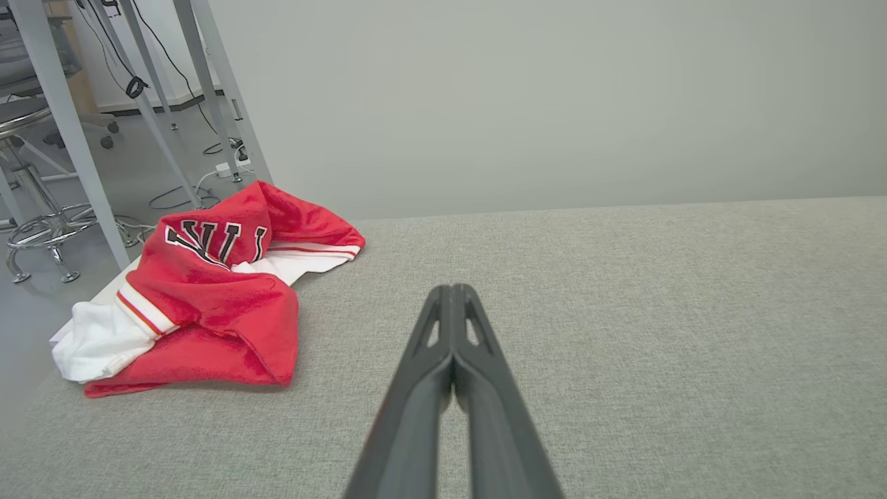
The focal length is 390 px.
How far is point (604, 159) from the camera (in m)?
0.64
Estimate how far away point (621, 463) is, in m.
0.21
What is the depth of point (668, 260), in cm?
34.8
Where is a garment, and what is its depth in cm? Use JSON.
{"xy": [198, 322], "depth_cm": 31.4}
